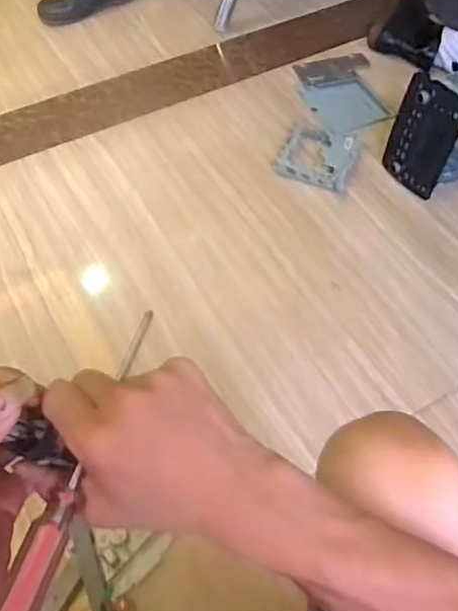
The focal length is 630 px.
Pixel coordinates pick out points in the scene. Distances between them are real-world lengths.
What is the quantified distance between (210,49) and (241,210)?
544 millimetres

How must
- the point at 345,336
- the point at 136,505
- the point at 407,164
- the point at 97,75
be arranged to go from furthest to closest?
the point at 97,75, the point at 407,164, the point at 345,336, the point at 136,505

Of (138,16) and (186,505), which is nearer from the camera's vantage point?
(186,505)

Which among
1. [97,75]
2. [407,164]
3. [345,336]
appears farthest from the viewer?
[97,75]

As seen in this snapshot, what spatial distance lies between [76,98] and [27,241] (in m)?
0.401

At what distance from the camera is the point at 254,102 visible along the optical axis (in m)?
1.317

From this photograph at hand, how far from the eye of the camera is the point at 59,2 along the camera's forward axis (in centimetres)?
145.4

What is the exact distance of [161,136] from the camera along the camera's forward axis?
49.10 inches

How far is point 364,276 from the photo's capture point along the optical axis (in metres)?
1.104

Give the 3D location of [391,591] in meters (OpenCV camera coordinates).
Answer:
(0.081, 0.142, 0.336)

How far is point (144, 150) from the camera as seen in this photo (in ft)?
4.008

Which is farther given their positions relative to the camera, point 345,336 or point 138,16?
point 138,16

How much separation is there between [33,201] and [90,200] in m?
0.108

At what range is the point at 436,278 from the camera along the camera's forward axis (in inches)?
43.36

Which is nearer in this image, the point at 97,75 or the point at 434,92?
the point at 434,92

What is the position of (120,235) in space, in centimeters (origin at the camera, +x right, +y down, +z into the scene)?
(-19.5, -12.5, 111.5)

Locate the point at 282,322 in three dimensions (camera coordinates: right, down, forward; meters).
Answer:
(0.086, 0.027, 1.050)

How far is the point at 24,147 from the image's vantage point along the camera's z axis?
121.3 centimetres

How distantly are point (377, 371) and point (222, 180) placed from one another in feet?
1.533

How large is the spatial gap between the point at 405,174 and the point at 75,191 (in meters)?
0.619

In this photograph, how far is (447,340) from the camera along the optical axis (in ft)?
3.360

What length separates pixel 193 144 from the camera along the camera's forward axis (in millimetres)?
1242

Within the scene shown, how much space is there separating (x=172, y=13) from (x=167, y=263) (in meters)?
0.786
